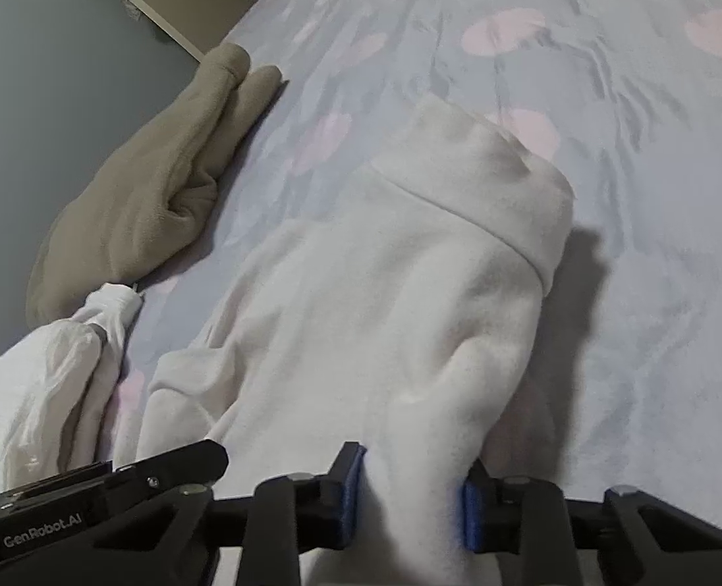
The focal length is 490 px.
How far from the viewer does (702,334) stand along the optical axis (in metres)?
0.142

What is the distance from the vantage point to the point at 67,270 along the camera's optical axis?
1.752 feet

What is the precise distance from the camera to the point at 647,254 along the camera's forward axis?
0.171 metres

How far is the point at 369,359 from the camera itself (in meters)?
0.157

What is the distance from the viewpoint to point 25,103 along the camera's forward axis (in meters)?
1.407

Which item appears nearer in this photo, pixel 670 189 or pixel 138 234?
pixel 670 189

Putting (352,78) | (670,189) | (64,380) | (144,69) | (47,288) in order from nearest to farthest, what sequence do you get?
(670,189) → (64,380) → (352,78) → (47,288) → (144,69)

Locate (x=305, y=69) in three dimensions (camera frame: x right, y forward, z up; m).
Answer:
(-0.069, 0.533, 0.261)

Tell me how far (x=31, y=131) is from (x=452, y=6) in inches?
66.30

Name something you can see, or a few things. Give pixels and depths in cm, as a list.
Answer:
- white fleece garment [392, 278]: 16.0 cm

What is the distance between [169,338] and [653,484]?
14.31 inches

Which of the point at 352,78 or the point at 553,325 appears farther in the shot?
the point at 352,78

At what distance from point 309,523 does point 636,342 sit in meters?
0.131

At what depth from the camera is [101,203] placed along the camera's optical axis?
50.1 centimetres

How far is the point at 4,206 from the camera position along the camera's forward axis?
1359mm

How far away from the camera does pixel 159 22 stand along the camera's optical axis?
171.3 centimetres

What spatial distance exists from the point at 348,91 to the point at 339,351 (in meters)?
0.318

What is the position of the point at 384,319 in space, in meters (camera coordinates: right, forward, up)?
(0.007, 0.158, -0.009)
